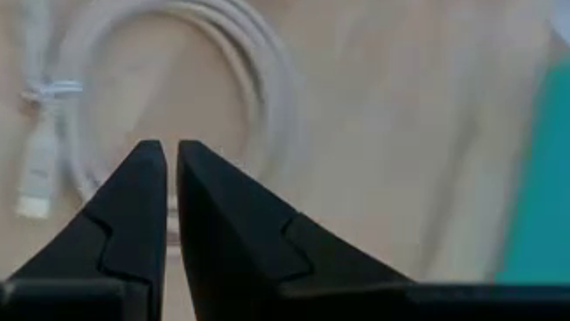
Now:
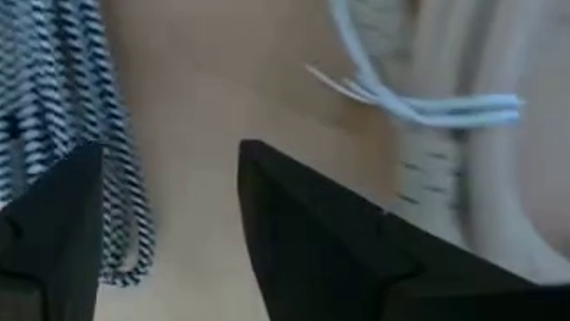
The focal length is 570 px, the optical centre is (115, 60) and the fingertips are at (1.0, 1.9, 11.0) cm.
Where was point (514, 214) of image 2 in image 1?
[76, 137]
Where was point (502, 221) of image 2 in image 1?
[73, 140]
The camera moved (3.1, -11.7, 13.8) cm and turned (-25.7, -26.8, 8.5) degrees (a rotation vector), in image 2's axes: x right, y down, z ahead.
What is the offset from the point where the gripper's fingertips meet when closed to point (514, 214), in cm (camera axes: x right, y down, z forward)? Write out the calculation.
In image 1: (76, 137)
Lens distortion: small
Corrected for the turn = (76, 137) rotated by (25.7, 26.8, -8.5) degrees = (357, -151)
Shift in y = -151 - 214 = -365 px
Pixels from centre = -151 - 60 = -211 px
Depth = (focal length * move down - pixels from centre * move ahead) / shift = (570 * (-11.7) - (-211) * 13.8) / (-365) = (-6669 - (-2911.8)) / (-365) = -3757.2 / (-365) = 10.3 cm
Right of the camera = (x - centre x) * depth / focal length = (514 - 115) * 10.3 / 570 = 7.2 cm
Down from the camera = (y - centre y) * depth / focal length = (214 - 60) * 10.3 / 570 = 2.8 cm
Offset = (right, down, depth) - fingertips = (7.2, 2.8, 10.3) - (1.0, 1.9, 11.0) = (6.2, 0.9, -0.7) cm
Between the fingers? no
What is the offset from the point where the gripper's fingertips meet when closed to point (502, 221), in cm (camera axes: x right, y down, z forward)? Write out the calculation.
In image 1: (73, 140)
Lens distortion: small
Corrected for the turn = (73, 140) rotated by (25.7, 26.8, -8.5) degrees = (353, -147)
Shift in y = -147 - 221 = -368 px
Pixels from centre = -147 - 60 = -207 px
Depth = (focal length * move down - pixels from centre * move ahead) / shift = (570 * (-11.7) - (-207) * 13.8) / (-368) = (-6669 - (-2856.6)) / (-368) = -3812.4 / (-368) = 10.4 cm
Right of the camera ~ 7.2 cm
Down from the camera ~ 3.0 cm
Offset = (right, down, depth) - fingertips = (7.2, 3.0, 10.4) - (1.0, 1.9, 11.0) = (6.2, 1.1, -0.6) cm
Between the fingers? no
